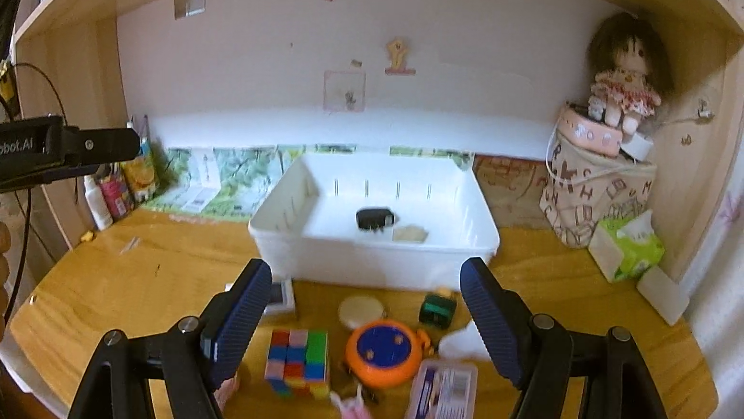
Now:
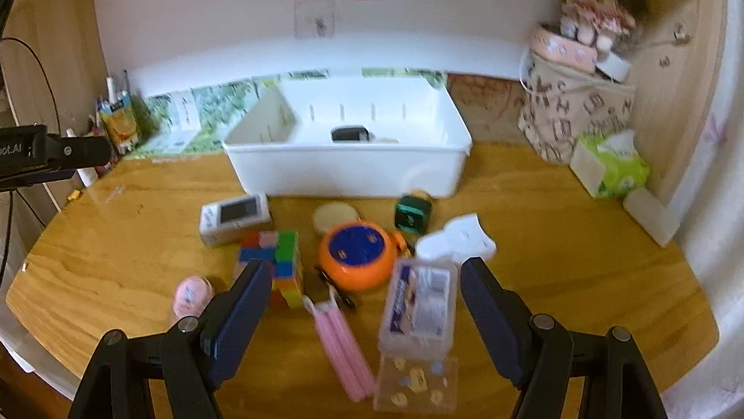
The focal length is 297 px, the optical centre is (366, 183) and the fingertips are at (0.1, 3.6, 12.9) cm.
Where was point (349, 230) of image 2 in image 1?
[377, 330]
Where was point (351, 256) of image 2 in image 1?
[378, 356]
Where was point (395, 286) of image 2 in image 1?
[420, 388]
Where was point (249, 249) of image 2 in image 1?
[278, 347]
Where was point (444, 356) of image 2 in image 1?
out of view
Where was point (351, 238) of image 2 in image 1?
[378, 338]
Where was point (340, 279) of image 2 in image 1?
[366, 377]
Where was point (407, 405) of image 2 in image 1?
out of view
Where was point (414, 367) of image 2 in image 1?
out of view
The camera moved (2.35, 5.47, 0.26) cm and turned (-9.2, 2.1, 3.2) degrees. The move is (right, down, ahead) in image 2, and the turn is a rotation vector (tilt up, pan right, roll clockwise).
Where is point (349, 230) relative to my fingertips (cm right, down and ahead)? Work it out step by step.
Same point in image 1: (377, 330)
Lens distortion: too large to triangulate
Depth by eye ≈ 28.6 cm
Right of the camera = (x - centre x) · depth / focal length = (349 - 366) · 28.6 / 297 = -1.6 cm
Down from the camera = (y - centre y) · depth / focal length = (230 - 183) · 28.6 / 297 = 4.5 cm
Offset = (right, down, depth) - fingertips = (-1.6, 4.5, 28.6) - (0.1, 3.6, 12.9) = (-1.7, 0.9, 15.7) cm
If I closed now, would that point be between the fingertips? no
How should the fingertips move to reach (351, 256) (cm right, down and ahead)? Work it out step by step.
Same point in image 1: (378, 356)
Lens distortion: too large to triangulate
Depth by eye ≈ 26.2 cm
Right of the camera ≈ -1.3 cm
Down from the camera ≈ 6.6 cm
Offset = (right, down, depth) - fingertips = (-1.3, 6.6, 26.2) - (0.1, 3.6, 12.9) = (-1.4, 3.0, 13.3) cm
If I closed now, would that point be between the fingertips? no
